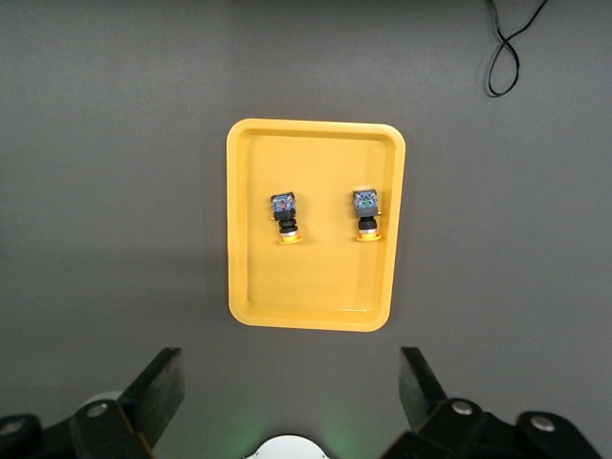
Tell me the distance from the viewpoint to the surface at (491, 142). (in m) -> The camera is 0.56 m from the surface at (491, 142).
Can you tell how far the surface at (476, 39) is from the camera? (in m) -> Close to 0.53 m.
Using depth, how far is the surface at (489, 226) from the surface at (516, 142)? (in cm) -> approx 13 cm
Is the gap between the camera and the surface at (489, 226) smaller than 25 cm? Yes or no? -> No
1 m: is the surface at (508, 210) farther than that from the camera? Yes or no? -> No
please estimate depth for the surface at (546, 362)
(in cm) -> The camera is 64 cm from the surface at (546, 362).
